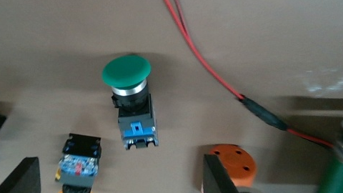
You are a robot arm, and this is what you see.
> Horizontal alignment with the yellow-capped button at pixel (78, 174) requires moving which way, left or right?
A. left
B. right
A.
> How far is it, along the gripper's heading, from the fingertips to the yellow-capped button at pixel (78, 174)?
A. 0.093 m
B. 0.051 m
A.
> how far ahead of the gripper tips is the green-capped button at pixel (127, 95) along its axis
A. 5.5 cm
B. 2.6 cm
A.
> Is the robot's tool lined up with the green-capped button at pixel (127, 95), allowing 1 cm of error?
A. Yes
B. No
B.
